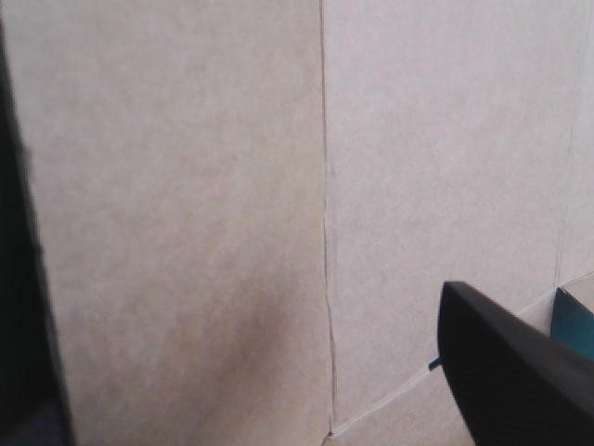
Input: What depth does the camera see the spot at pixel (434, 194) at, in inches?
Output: That's 8.1 inches.
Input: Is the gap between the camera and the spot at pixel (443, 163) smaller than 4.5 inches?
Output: nope
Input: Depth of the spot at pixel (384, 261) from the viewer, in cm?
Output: The camera is 19.4 centimeters from the spot at pixel (384, 261).
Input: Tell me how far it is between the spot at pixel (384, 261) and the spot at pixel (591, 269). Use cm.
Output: 20.5 centimeters
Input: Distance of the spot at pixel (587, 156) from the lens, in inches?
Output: Depth: 11.1 inches.
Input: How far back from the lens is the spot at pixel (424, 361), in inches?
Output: I'd estimate 8.8 inches.
